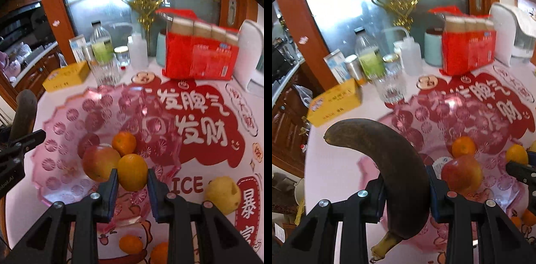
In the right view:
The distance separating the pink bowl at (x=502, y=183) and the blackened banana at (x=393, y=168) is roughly 194 millimetres.
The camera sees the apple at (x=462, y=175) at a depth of 165 millimetres.
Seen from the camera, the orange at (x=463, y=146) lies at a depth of 212 millimetres.
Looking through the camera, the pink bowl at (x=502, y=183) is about 160 millimetres away.
